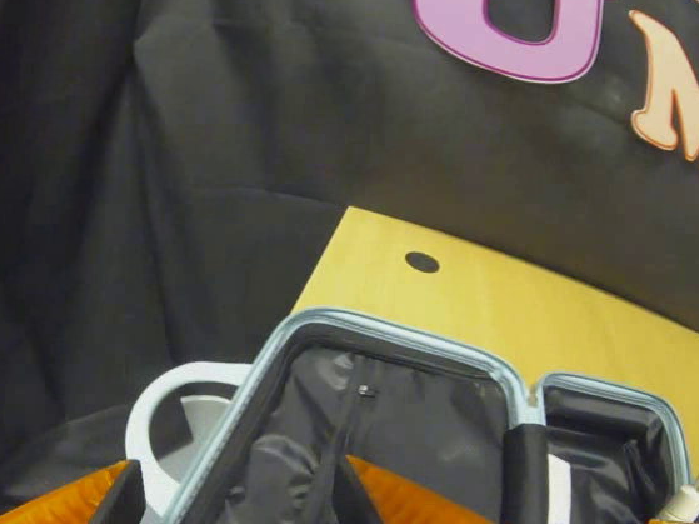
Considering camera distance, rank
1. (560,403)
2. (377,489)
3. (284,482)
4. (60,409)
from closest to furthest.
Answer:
(377,489) → (284,482) → (560,403) → (60,409)

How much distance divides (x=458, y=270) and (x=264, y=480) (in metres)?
0.476

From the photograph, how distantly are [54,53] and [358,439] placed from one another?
58.5cm

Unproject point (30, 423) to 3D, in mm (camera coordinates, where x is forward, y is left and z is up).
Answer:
(510, 579, -340)

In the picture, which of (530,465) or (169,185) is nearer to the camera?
(530,465)

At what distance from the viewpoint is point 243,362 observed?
92.4 cm

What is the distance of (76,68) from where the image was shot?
0.383m

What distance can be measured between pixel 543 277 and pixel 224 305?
64.3 cm

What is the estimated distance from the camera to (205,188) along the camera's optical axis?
658mm

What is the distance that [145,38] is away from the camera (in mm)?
465

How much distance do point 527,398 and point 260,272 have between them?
59.9 centimetres

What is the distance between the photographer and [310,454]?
0.234 metres

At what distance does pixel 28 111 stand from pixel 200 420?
98.4 centimetres

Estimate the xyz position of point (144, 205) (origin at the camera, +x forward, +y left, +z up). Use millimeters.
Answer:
(616, 344, 118)

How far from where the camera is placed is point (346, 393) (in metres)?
0.303

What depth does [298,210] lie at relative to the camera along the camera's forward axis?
0.720 meters

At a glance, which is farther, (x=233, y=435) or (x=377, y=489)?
(x=233, y=435)

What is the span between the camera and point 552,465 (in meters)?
0.285

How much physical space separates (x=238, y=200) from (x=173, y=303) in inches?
11.58

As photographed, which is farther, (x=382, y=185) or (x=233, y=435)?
(x=382, y=185)

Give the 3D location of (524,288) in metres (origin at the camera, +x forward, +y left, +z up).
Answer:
(0.613, -0.290, -0.040)

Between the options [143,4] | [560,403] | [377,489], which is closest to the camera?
[377,489]

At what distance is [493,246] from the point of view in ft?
2.303
